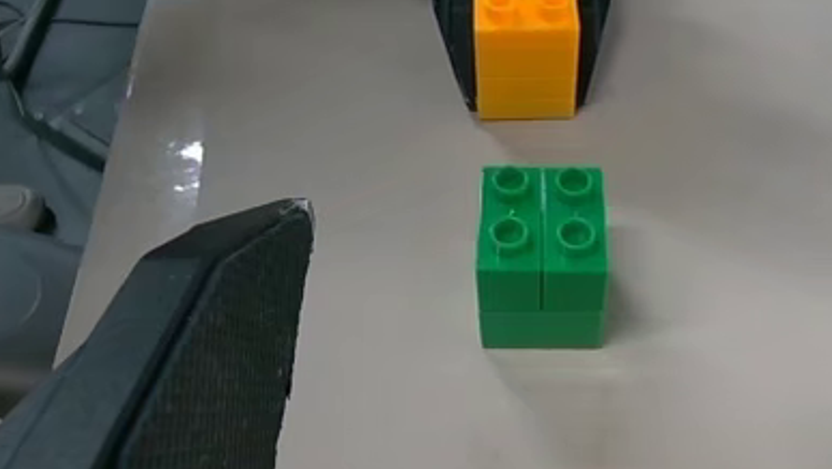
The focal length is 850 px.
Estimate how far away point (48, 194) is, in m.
1.154
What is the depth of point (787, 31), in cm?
30.7
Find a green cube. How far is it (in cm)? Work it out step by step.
Position in the image: (508, 222)
Opposite edges: (509, 166), (509, 313)
Span in pixels = 313 - 166 = 147 px
True span ≈ 3.7 cm
Distance from the camera = focal length · true span / span in pixels = 850 · 3.7 / 147 = 21.4 cm
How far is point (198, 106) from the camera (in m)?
0.285
